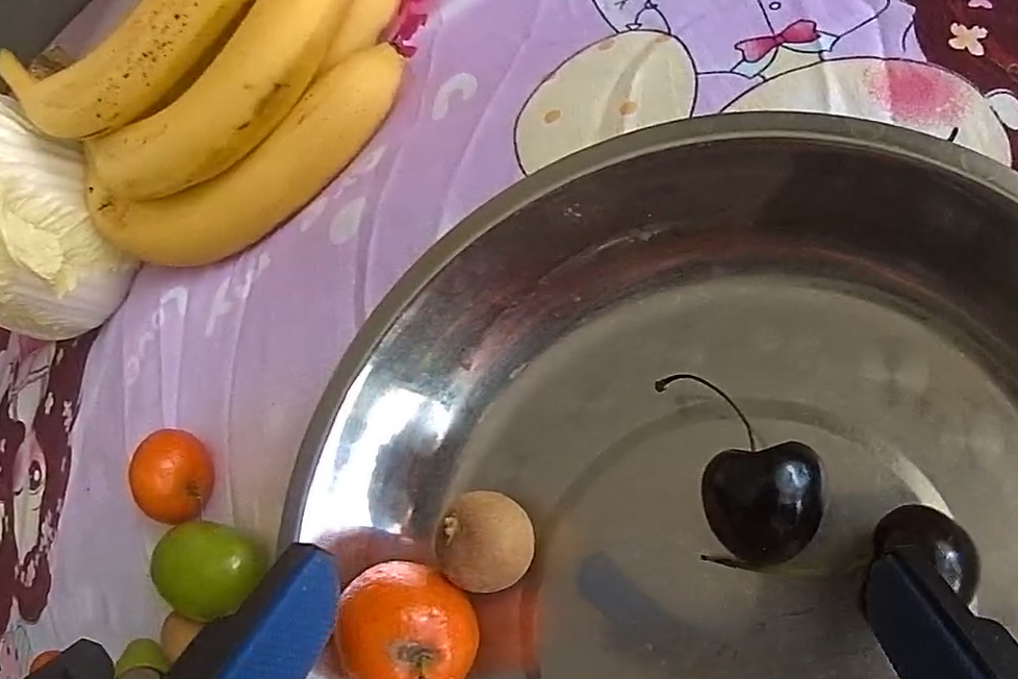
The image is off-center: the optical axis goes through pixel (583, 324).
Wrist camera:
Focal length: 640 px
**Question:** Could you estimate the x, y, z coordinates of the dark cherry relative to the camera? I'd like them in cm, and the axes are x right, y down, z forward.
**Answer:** (3.3, 2.8, 12.5)

